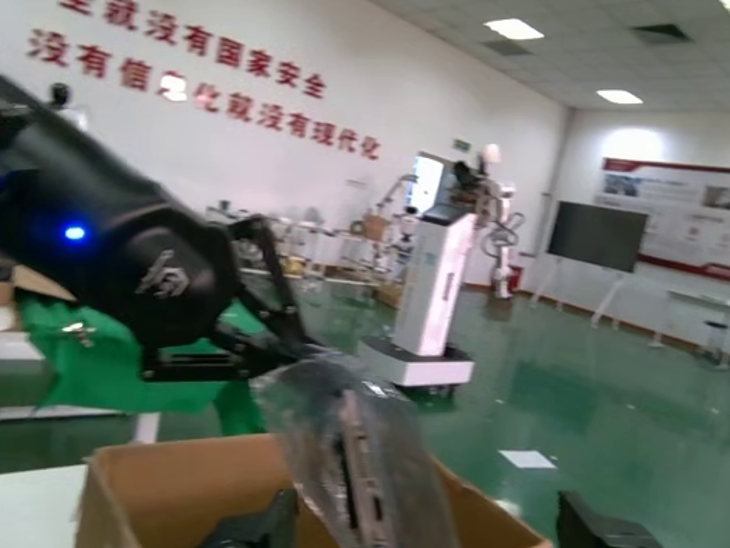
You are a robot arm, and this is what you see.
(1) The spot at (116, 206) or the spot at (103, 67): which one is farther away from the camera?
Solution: spot at (103, 67)
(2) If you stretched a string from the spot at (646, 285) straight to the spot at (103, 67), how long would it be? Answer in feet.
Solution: 24.0
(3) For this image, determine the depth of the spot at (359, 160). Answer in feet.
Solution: 23.4
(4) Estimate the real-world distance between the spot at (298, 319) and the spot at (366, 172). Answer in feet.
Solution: 23.0
